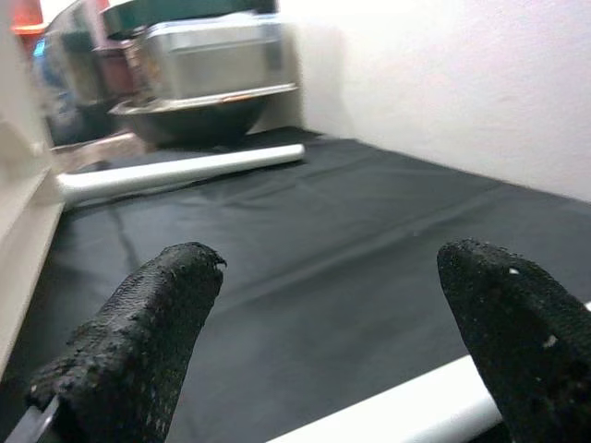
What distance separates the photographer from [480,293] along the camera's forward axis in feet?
0.27

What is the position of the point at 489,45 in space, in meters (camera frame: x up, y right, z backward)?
(0.235, 0.263, -0.499)

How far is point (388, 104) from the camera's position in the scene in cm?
68.7

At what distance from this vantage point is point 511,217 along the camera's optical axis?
423 millimetres

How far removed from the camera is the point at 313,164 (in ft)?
2.25

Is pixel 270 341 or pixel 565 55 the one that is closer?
pixel 270 341

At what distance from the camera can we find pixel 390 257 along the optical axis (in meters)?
0.37

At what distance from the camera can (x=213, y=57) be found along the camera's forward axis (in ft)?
2.65

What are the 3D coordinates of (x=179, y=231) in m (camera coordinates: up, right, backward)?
(-0.011, -0.139, -0.471)

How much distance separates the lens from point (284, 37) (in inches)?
33.59

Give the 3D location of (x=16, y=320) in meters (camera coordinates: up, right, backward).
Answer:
(-0.077, -0.215, -0.300)

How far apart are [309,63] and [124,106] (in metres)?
0.48

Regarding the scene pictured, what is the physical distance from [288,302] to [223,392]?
0.322 ft

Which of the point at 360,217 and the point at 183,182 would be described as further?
the point at 183,182

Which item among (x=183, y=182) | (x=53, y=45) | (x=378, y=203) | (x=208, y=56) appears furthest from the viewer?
(x=53, y=45)

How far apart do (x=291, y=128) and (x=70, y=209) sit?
1.802ft

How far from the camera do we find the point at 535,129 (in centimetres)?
47.5

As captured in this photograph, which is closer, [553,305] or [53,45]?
[553,305]

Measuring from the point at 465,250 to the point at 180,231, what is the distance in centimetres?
42.2

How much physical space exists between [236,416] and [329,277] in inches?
6.11

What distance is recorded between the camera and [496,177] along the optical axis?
53.4cm

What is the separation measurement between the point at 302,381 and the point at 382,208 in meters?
0.29

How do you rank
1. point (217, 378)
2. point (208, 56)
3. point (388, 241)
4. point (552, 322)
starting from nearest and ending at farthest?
1. point (552, 322)
2. point (217, 378)
3. point (388, 241)
4. point (208, 56)
